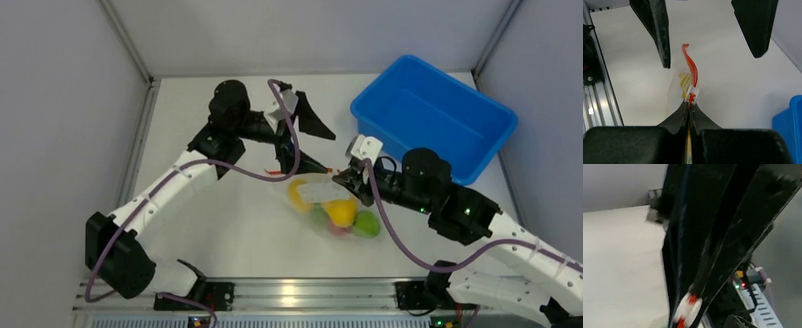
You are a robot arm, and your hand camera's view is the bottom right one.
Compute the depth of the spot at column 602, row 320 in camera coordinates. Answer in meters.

Roughly 0.527 meters from the viewpoint.

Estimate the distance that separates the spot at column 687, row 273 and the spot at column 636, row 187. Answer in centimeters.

I get 62.8 centimeters.

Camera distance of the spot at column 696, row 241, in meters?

Looks like 0.185 meters.

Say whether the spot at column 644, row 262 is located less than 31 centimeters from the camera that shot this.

No.

